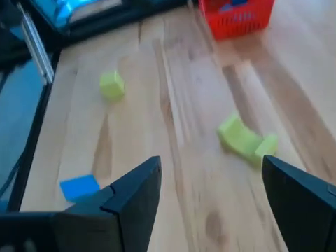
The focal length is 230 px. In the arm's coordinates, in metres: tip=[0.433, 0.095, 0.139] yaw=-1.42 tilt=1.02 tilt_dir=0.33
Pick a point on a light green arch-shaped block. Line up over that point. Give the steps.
Light green arch-shaped block: pixel (246, 140)
Spot straight below the gripper: (243, 230)
Offset right in the image ~ 0.015 m
Offset up in the image ~ 0.092 m
Image right, in the arm's axes = (cos(yaw), sin(yaw)) = (cos(-1.42), sin(-1.42)) = (0.150, -0.989)
Image up, in the arm's axes = (-sin(yaw), cos(yaw)) = (0.989, 0.150)
Move = offset right * image right + offset up * image up = 0.015 * (0.150, -0.989) + 0.092 * (0.989, 0.150) = (0.093, -0.001) m
New position = tip + move = (0.433, 0.095) + (0.093, -0.001) = (0.526, 0.094) m
Distance to move = sqrt(0.093**2 + (-0.001)**2) = 0.093 m
Already lined up (within 0.02 m)? 0.093 >= 0.02, so no
